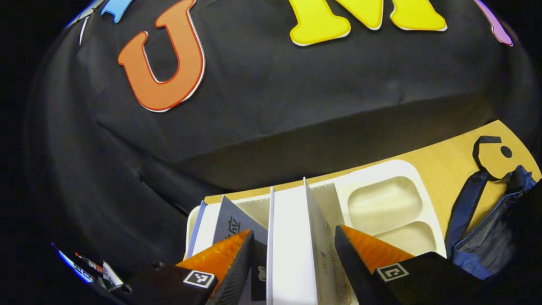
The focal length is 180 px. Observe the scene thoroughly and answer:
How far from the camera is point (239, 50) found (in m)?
0.276

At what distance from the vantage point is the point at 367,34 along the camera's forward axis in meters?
0.217

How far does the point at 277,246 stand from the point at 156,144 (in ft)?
1.585

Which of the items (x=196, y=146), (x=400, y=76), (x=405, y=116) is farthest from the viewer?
(x=196, y=146)

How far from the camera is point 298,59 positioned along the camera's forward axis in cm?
27.5

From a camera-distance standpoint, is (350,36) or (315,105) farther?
(315,105)

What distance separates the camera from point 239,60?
289 millimetres

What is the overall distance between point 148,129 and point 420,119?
2.251 ft

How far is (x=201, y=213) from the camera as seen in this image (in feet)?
0.546

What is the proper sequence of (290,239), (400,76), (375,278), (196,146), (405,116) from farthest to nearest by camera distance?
(196,146), (405,116), (400,76), (290,239), (375,278)

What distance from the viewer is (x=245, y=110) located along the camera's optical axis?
13.89 inches

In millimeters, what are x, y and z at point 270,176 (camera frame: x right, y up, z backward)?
(-1, -72, -465)

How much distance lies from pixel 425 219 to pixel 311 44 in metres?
0.333

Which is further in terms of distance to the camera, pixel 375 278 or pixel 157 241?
pixel 157 241

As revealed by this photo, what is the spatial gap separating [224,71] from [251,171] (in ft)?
0.914

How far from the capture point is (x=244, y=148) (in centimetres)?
41.1

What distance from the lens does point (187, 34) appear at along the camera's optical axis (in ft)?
0.839

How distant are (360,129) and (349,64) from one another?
0.503 feet

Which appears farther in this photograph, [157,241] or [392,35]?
[157,241]

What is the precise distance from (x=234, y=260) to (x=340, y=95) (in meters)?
0.327

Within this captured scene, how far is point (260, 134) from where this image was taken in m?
0.382

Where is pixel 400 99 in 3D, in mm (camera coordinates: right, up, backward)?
(253, 122, -276)

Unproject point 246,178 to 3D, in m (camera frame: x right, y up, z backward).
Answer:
(-0.067, -0.078, -0.479)
